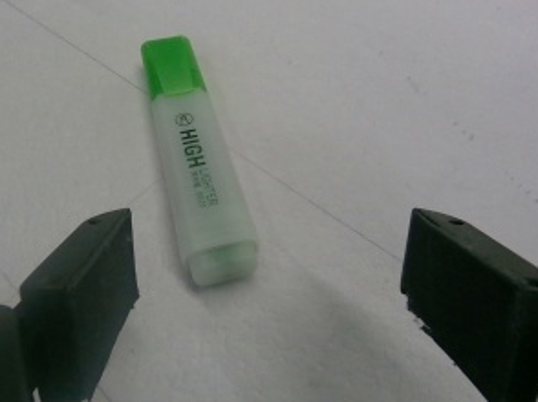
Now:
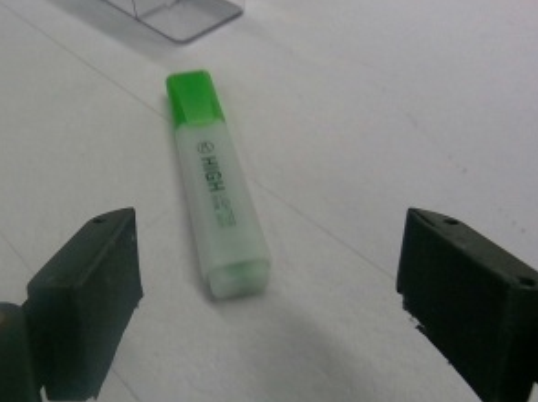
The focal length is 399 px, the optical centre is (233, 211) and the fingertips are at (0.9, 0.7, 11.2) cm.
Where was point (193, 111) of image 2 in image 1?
[171, 80]
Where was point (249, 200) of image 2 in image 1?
[234, 175]
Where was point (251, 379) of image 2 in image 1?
[239, 375]
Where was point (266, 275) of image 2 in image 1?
[253, 258]
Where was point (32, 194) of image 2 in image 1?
out of view
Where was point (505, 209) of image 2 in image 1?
[518, 178]
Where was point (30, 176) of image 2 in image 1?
out of view
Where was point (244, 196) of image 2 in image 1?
[228, 172]
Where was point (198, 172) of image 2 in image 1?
[177, 147]
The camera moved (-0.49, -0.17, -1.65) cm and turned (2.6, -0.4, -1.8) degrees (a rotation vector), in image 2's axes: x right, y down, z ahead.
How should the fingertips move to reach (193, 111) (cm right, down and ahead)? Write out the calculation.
Same point in image 1: (171, 80)
Lens distortion: small
Corrected for the turn = (171, 80) rotated by (-2.6, 0.4, 1.8) degrees = (178, 98)
Parallax in x = 178 - 193 = -15 px
Pixels from centre = 178 - 233 = -55 px
Depth = (focal length · move right - pixels from centre · move ahead) / parallax = (399 · (-0.49) - (-55) · (-1.65)) / (-15) = (-195.51 - 90.75) / (-15) = -286.26 / (-15) = 19.1 cm
Right of the camera = (x - centre x) · depth / focal length = (193 - 233) · 19.1 / 399 = -1.9 cm
Down from the camera = (y - centre y) · depth / focal length = (111 - 211) · 19.1 / 399 = -4.8 cm
From the fingertips = (right, down, depth) - fingertips = (-1.9, -4.8, 19.1) - (0.9, 0.7, 11.2) = (-2.8, -5.5, 7.9) cm
Is that point where the fingertips would close? no
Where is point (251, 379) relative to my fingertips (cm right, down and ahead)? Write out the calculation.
Same point in image 1: (239, 375)
Lens distortion: small
Corrected for the turn = (239, 375) rotated by (-2.6, 0.4, 1.8) degrees = (236, 397)
Parallax in y = 397 - 379 = 18 px
Pixels from centre = 397 - 211 = 186 px
Depth = (focal length · move down - pixels from centre · move ahead) / parallax = (399 · (-0.17) - 186 · (-1.65)) / 18 = (-67.83 - (-306.9)) / 18 = 239.07 / 18 = 13.3 cm
Right of the camera = (x - centre x) · depth / focal length = (251 - 233) · 13.3 / 399 = 0.6 cm
Down from the camera = (y - centre y) · depth / focal length = (379 - 211) · 13.3 / 399 = 5.6 cm
From the fingertips = (right, down, depth) - fingertips = (0.6, 5.6, 13.3) - (0.9, 0.7, 11.2) = (-0.3, 4.9, 2.1) cm
Is that point where the fingertips would close? no
